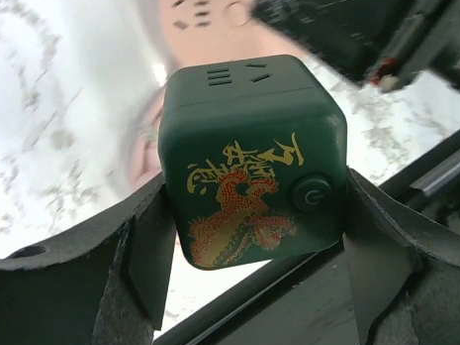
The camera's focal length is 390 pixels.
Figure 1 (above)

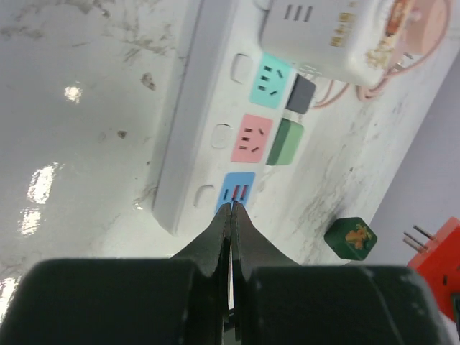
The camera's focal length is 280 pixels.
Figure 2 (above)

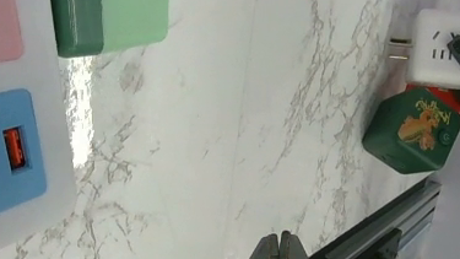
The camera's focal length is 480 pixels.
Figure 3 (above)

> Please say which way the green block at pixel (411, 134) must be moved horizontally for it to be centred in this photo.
left
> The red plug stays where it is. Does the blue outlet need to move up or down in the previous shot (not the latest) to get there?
down
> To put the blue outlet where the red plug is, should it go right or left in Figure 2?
right
